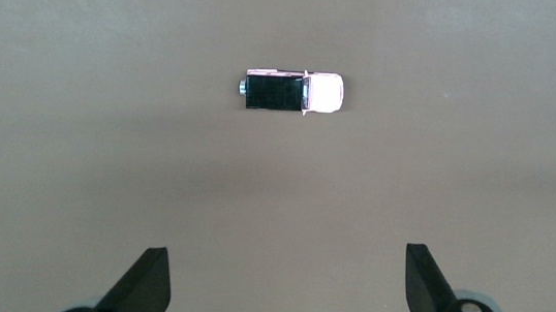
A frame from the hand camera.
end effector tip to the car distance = 350 mm.
